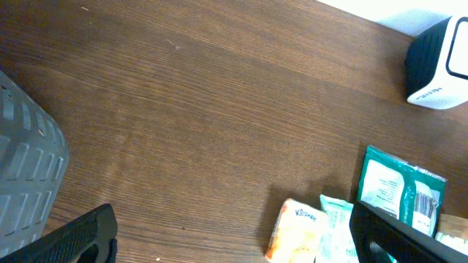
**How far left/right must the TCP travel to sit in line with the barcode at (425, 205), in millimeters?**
277 right

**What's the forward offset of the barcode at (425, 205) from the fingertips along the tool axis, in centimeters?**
18.9

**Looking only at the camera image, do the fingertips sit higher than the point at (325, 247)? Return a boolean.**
True

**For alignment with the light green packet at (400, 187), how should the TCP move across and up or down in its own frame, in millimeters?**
241 right, then 151 down

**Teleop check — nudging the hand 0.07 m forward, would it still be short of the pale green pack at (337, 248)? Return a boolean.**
True

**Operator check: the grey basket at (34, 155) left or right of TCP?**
left

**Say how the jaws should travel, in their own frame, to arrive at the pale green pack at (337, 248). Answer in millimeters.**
126 right, then 183 down, then 126 forward

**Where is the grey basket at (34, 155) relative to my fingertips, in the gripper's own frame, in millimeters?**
157 left, then 26 down, then 87 forward

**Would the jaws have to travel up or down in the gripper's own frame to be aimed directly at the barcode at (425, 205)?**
down

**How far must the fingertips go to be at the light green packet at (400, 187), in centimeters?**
34.9

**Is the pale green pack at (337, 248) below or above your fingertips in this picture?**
Below

